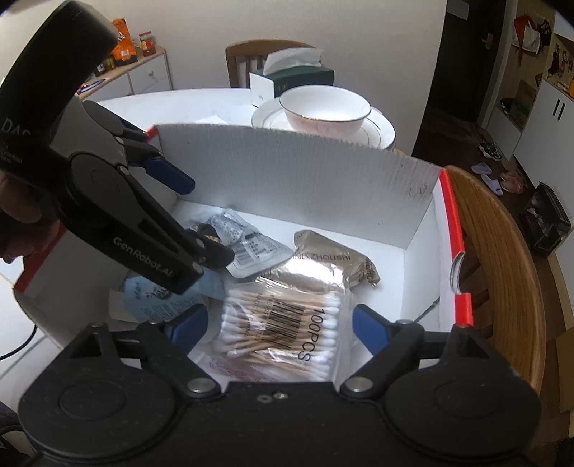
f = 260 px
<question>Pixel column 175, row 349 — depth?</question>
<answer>About 0.069 metres</answer>
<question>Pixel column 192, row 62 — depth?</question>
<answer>About 1.067 metres</answer>
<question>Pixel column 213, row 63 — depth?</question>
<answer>About 1.062 metres</answer>
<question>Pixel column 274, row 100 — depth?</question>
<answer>About 0.383 metres</answer>
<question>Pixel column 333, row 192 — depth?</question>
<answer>About 0.241 metres</answer>
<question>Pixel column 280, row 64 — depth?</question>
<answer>About 0.410 metres</answer>
